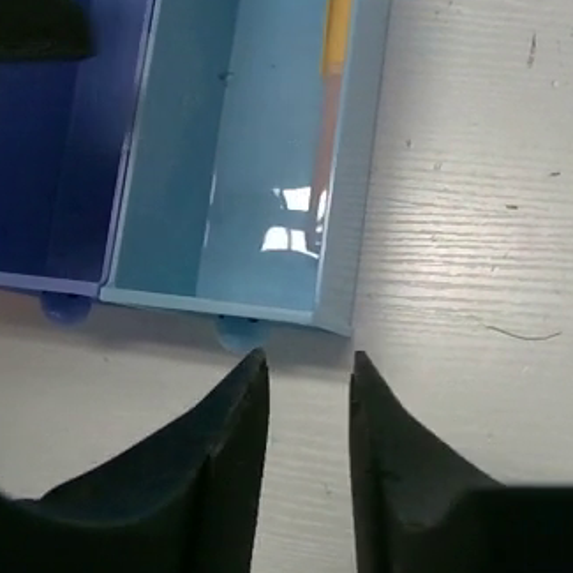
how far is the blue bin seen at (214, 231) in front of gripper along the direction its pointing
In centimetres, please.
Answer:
12.8 centimetres
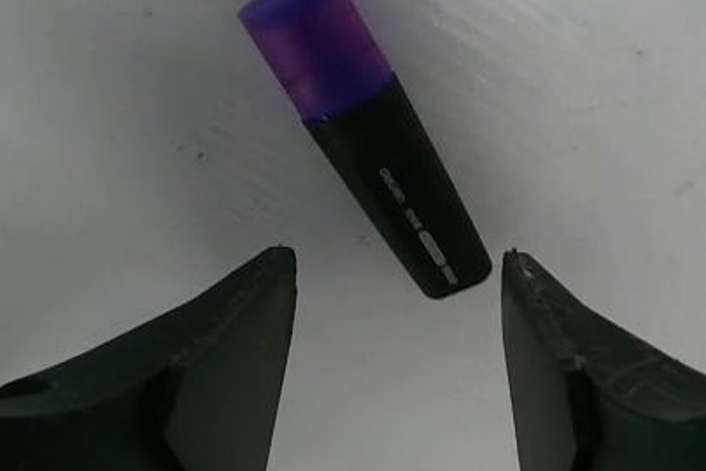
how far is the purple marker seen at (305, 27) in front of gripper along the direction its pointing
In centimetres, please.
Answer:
5.0 centimetres
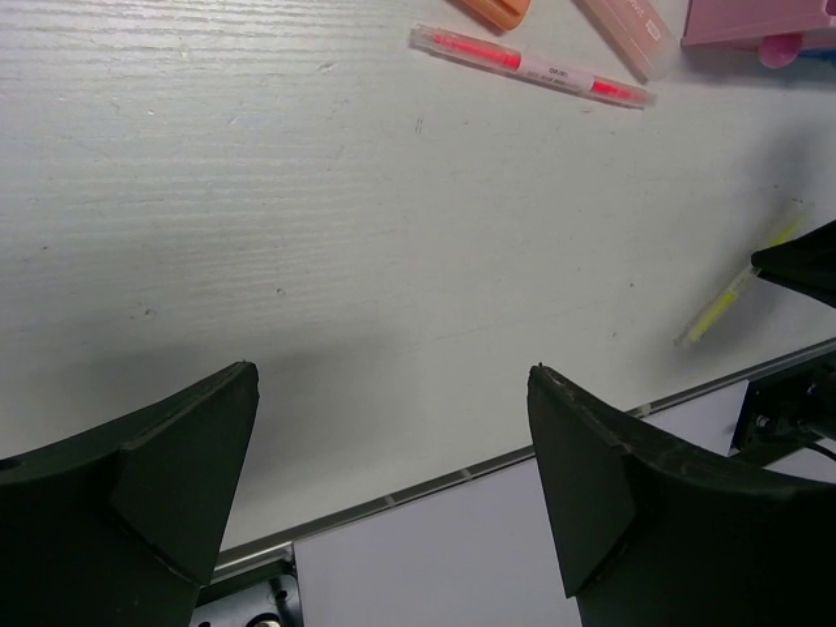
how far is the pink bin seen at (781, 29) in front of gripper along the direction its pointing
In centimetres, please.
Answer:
18.5 centimetres
